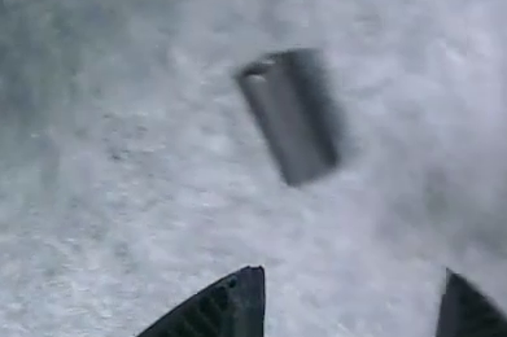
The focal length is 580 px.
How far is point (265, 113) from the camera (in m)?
0.167
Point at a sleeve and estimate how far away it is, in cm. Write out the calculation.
Location: (291, 118)
Endpoints: (270, 53), (326, 174)
Size in the image = √((326 − 270)² + (174 − 53)²) = 133 px
Actual size ≈ 3.9 cm
Depth = focal length × actual size ÷ size in the image = 580 × 3.9 ÷ 133 = 17.0 cm
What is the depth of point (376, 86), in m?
0.167
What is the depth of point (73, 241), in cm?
19.7
